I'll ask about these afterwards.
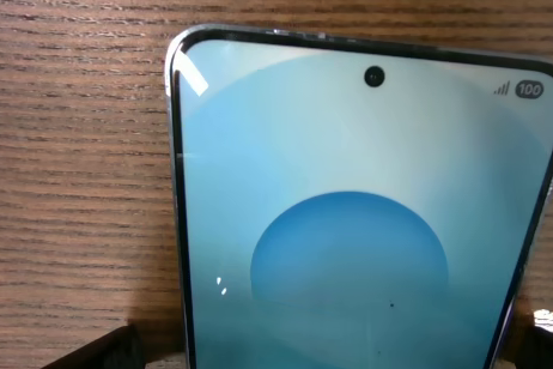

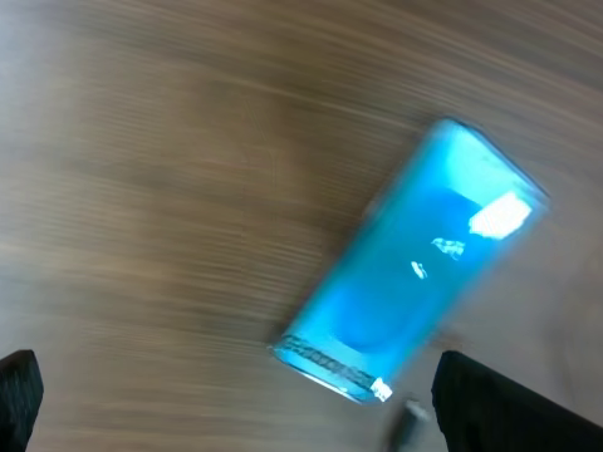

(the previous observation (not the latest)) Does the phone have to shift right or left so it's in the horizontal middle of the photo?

Left.

